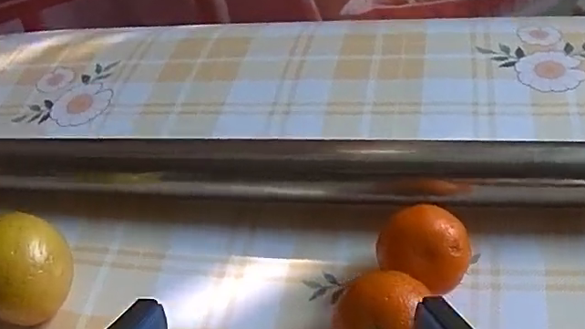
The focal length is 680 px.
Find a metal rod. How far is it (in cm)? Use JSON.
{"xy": [253, 169], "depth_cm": 29.6}
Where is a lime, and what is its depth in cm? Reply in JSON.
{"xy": [20, 261], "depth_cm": 25.9}
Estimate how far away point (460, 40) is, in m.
0.385
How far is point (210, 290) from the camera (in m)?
0.282
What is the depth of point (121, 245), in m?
0.307
